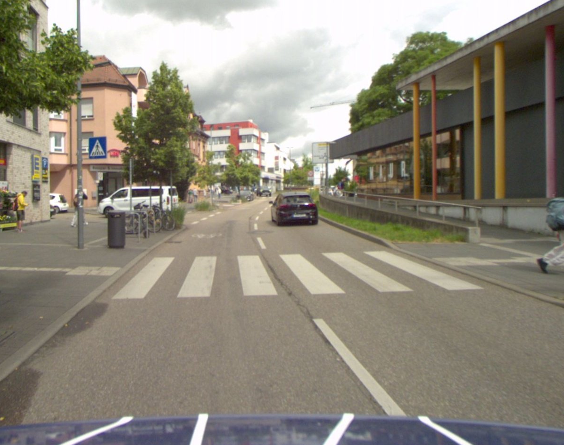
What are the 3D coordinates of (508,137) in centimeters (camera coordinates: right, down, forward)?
(791, -314, 1720)

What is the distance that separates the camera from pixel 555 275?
26.3ft

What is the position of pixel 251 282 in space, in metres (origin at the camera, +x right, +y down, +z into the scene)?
(-0.66, 1.14, 8.20)

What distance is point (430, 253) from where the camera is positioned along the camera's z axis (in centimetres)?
1144

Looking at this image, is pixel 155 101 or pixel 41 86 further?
pixel 155 101

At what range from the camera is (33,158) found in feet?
59.5

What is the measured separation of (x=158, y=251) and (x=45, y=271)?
3826mm

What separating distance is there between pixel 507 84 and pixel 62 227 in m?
18.7

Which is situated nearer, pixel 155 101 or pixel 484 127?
pixel 155 101

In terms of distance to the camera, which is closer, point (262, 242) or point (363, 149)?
point (262, 242)

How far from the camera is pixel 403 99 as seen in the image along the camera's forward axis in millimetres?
51965

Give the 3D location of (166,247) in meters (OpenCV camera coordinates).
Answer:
(-3.65, 0.78, 12.90)

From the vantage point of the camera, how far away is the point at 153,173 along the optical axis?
57.6ft

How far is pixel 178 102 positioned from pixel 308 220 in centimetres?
725

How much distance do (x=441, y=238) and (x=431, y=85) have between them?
11.3 m

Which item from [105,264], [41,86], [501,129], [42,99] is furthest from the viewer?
[501,129]

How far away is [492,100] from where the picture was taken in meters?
17.6

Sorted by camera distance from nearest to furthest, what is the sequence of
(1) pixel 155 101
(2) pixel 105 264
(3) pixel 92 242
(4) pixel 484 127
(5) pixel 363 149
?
(2) pixel 105 264 < (3) pixel 92 242 < (1) pixel 155 101 < (4) pixel 484 127 < (5) pixel 363 149

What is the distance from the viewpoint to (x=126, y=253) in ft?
37.0

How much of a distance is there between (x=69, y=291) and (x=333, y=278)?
4865 mm

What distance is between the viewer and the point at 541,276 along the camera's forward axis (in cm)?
815

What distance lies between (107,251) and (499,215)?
1269 cm

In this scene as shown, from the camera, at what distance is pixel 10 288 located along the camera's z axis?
22.4 ft
